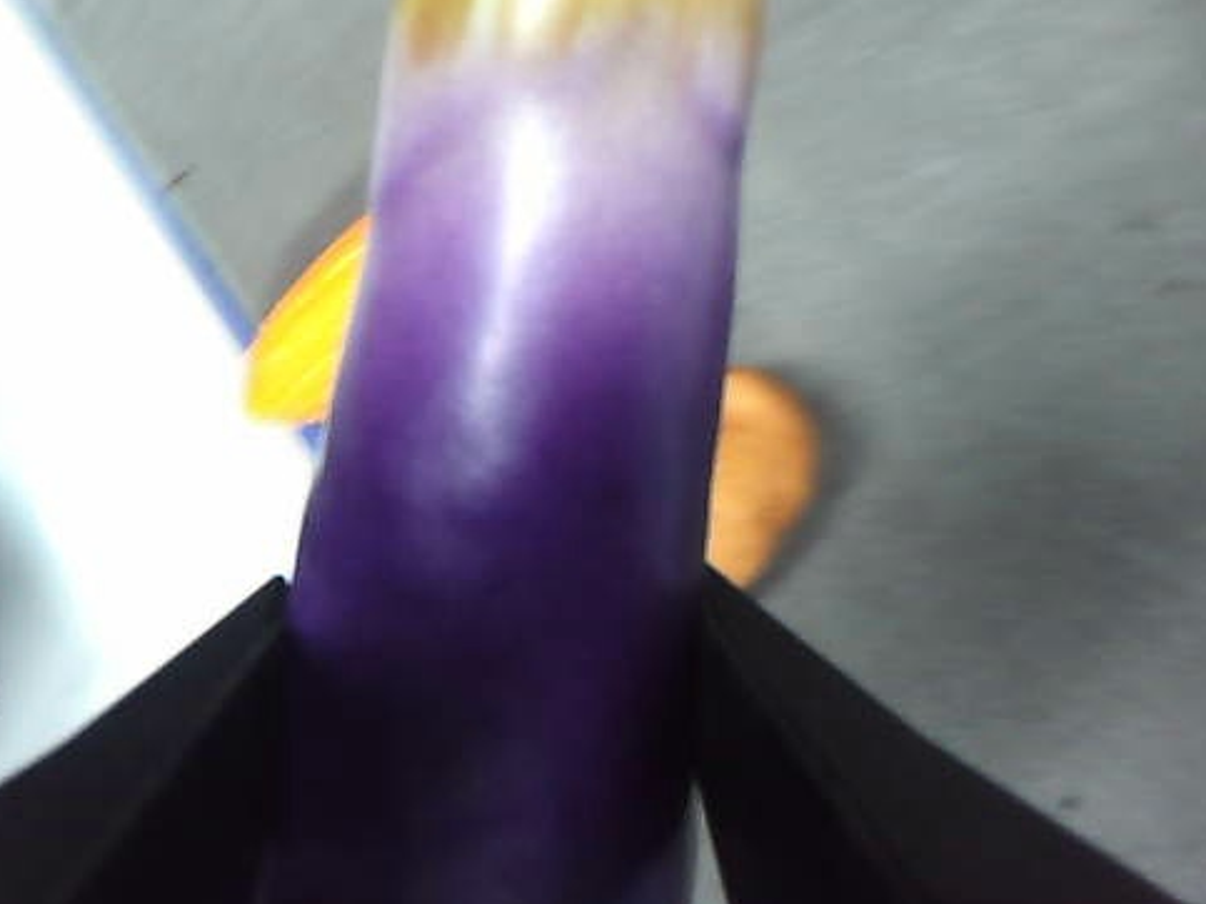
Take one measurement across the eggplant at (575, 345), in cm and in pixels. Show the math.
Real span: about 3.4 cm
Opposite edges: (351, 328), (725, 357)
Span in pixels = sqrt((725 - 351)^2 + (357 - 328)^2) = 375 px
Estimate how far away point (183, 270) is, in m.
0.380
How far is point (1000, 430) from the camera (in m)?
0.362
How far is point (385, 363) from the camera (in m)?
0.097
